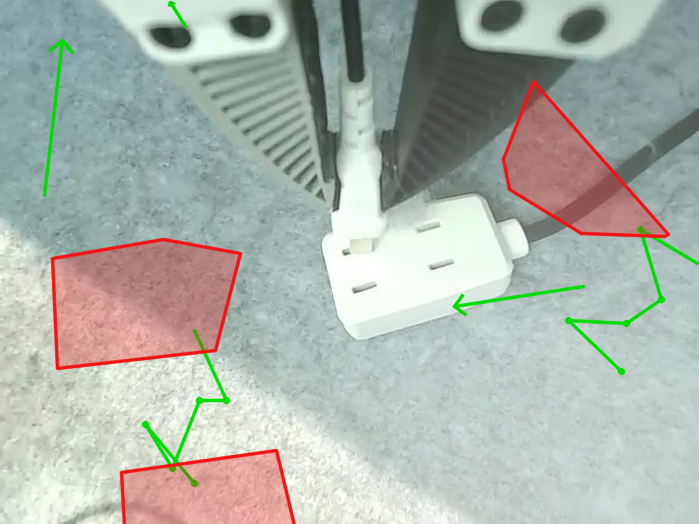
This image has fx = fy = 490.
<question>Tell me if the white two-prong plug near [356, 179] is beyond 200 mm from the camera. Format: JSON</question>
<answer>{"answer": false}</answer>
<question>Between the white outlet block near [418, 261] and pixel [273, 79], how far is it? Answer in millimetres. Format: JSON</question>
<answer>{"answer_mm": 68}</answer>
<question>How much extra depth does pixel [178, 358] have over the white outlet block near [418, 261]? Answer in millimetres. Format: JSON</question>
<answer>{"answer_mm": 33}</answer>
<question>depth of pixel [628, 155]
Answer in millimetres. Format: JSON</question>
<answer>{"answer_mm": 150}</answer>
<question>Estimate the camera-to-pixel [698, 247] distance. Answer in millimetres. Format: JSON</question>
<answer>{"answer_mm": 138}</answer>
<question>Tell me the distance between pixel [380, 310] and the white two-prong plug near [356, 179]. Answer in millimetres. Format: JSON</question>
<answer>{"answer_mm": 36}</answer>
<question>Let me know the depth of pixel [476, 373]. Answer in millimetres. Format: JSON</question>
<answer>{"answer_mm": 143}</answer>
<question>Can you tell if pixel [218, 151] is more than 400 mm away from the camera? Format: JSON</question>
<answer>{"answer": false}</answer>
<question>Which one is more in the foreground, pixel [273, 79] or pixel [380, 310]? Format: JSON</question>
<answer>{"answer": "pixel [273, 79]"}</answer>
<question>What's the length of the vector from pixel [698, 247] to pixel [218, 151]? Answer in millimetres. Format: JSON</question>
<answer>{"answer_mm": 161}</answer>
